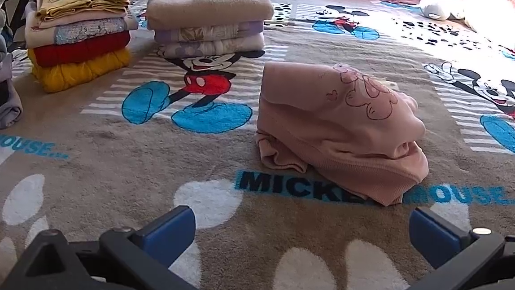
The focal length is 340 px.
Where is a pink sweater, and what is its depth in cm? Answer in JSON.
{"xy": [334, 119], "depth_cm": 34.7}
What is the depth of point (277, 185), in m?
0.357
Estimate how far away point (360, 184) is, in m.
0.355
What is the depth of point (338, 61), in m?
0.665
